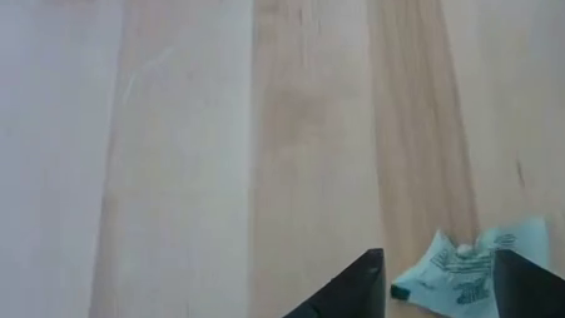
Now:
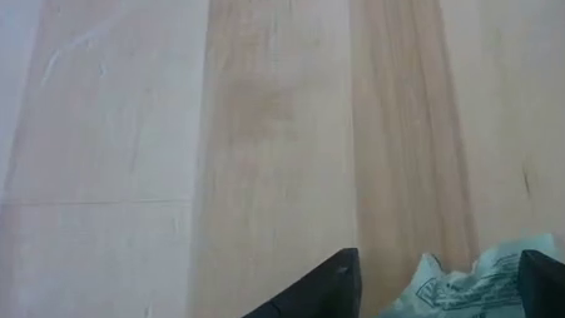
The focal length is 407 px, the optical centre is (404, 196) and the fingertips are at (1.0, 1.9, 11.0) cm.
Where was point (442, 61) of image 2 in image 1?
[448, 72]
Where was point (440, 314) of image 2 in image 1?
[449, 276]
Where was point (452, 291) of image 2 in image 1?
[460, 259]
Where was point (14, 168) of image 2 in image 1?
[112, 170]
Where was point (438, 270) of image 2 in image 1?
[449, 243]
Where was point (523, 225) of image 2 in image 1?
[518, 211]
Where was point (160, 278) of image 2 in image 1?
[226, 260]
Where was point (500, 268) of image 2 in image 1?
[499, 244]
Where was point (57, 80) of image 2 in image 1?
[136, 98]
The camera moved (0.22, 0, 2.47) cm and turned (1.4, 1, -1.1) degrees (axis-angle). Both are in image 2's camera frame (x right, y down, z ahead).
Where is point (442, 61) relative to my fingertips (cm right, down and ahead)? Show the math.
In image 1: (448, 72)
Lens distortion: small
Corrected for the turn = (448, 72) rotated by (-1.4, -1, 1.1) degrees = (443, 84)
Parallax in y = 84 - 61 = 23 px
Pixels from centre = 84 - 196 = -112 px
Depth = (focal length × move down - pixels from centre × move ahead) / parallax = (407 × 0 - (-112) × 2.47) / 23 = (0 - (-276.64)) / 23 = 276.64 / 23 = 12.0 cm
Right of the camera = (x - centre x) × depth / focal length = (442 - 404) × 12.0 / 407 = 1.1 cm
Down from the camera = (y - centre y) × depth / focal length = (61 - 196) × 12.0 / 407 = -4.0 cm
From the fingertips = (right, down, depth) - fingertips = (1.1, -4.0, 12.0) - (1.0, 1.9, 11.0) = (0.1, -5.9, 1.0) cm
Between the fingers? no
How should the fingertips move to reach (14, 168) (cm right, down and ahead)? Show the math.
In image 1: (112, 170)
Lens distortion: small
Corrected for the turn = (112, 170) rotated by (-1.4, -1, 1.1) degrees = (102, 174)
Parallax in x = 102 - 14 = 88 px
Pixels from centre = 102 - 404 = -302 px
Depth = (focal length × move right - pixels from centre × move ahead) / parallax = (407 × 0.22 - (-302) × 2.47) / 88 = (89.54 - (-745.94)) / 88 = 835.48 / 88 = 9.5 cm
Right of the camera = (x - centre x) × depth / focal length = (14 - 404) × 9.5 / 407 = -9.1 cm
Down from the camera = (y - centre y) × depth / focal length = (168 - 196) × 9.5 / 407 = -0.7 cm
From the fingertips = (right, down, depth) - fingertips = (-9.1, -0.7, 9.5) - (1.0, 1.9, 11.0) = (-10.1, -2.6, -1.5) cm
Between the fingers? no
